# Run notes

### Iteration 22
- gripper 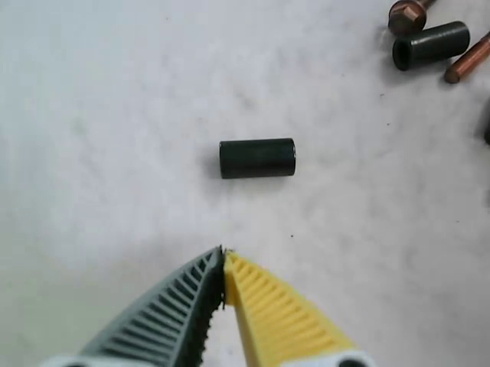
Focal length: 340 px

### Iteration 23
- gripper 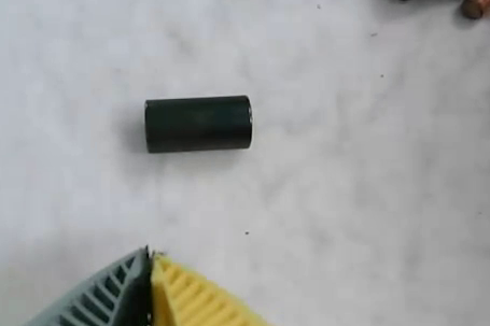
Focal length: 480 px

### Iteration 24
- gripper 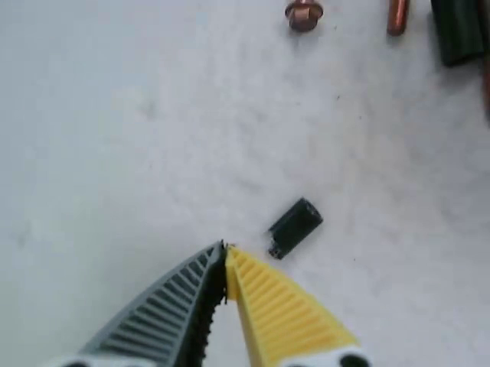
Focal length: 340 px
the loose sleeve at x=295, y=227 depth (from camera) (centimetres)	19
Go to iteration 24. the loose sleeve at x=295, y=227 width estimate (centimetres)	2
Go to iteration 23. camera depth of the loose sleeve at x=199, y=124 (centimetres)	15
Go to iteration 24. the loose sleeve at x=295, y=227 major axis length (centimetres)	3
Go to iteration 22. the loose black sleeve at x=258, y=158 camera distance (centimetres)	15
